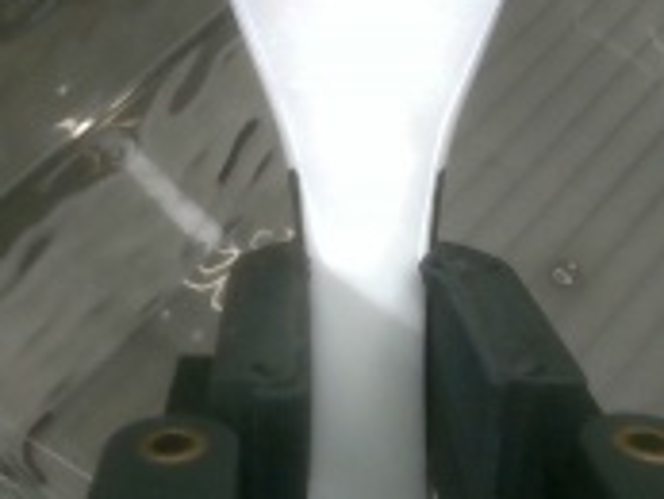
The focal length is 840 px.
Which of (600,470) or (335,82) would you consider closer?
(600,470)

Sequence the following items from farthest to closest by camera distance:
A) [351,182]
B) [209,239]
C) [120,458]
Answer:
1. [209,239]
2. [351,182]
3. [120,458]

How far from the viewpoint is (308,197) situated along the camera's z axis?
90mm

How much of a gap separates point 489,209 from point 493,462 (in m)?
0.16

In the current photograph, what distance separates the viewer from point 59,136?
21.8cm

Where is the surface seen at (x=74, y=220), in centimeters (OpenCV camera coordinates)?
(-5.3, -0.6, 16.9)

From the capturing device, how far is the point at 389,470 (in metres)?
0.09

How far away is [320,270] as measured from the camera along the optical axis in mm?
92

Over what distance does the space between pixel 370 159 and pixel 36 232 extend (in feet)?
0.31

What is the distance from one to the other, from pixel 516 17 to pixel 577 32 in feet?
0.06

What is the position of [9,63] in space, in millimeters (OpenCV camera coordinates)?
(-75, -43, 189)

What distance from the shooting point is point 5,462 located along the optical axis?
0.19m

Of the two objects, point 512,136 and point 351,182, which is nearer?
point 351,182

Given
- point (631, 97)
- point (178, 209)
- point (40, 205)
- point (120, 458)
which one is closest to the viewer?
point (120, 458)

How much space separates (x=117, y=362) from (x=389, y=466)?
0.445 ft

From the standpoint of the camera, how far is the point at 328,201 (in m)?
0.09

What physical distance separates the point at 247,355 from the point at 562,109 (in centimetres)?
18.4

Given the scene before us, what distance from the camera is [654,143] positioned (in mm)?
233

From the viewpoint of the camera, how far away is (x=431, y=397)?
92mm

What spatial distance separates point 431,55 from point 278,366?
4.0 cm

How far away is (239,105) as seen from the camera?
192 millimetres

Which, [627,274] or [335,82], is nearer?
[335,82]

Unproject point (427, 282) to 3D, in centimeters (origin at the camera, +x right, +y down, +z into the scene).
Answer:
(1.0, 0.4, 9.1)
